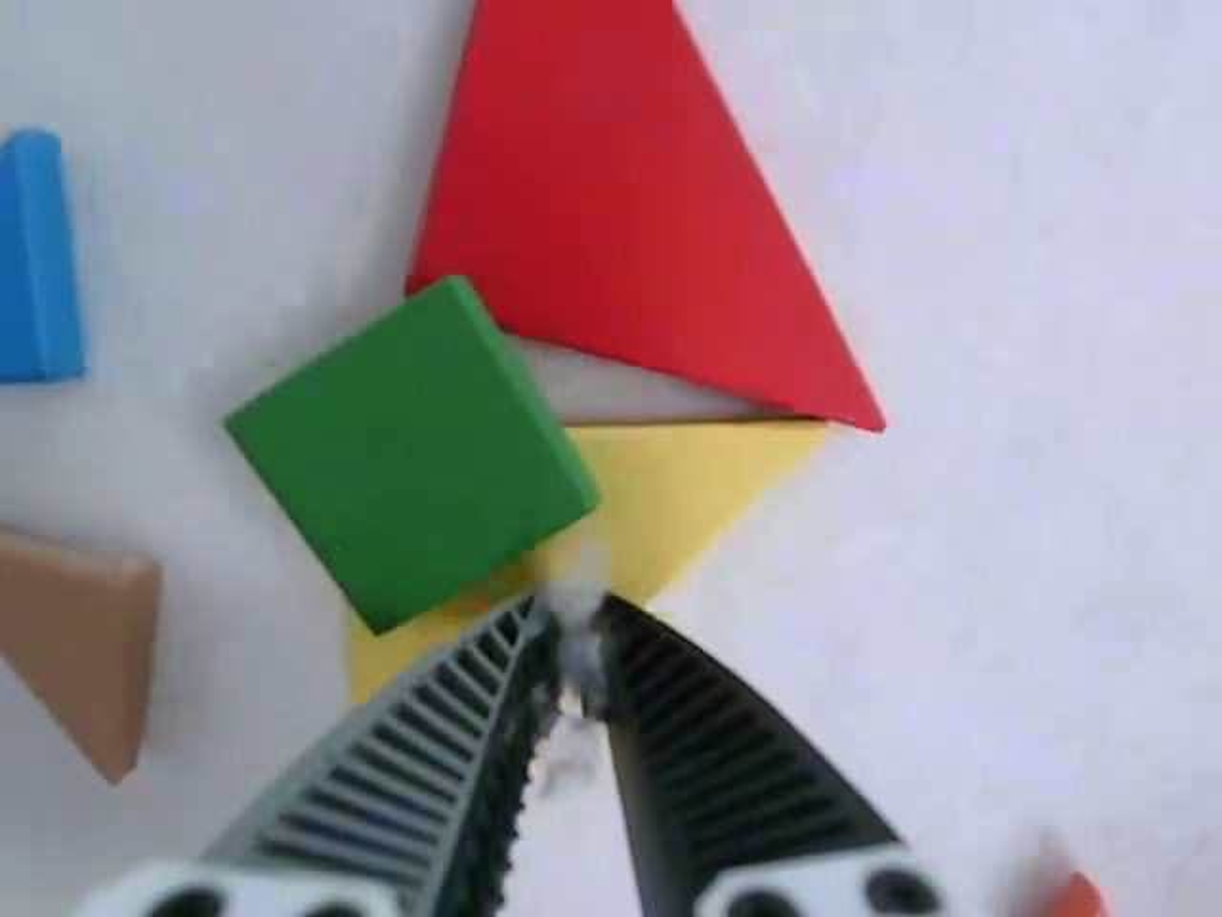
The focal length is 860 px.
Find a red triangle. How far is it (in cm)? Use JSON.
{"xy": [611, 213], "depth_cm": 11.1}
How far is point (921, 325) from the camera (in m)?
0.120
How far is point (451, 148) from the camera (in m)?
0.110
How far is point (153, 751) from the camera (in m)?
0.137
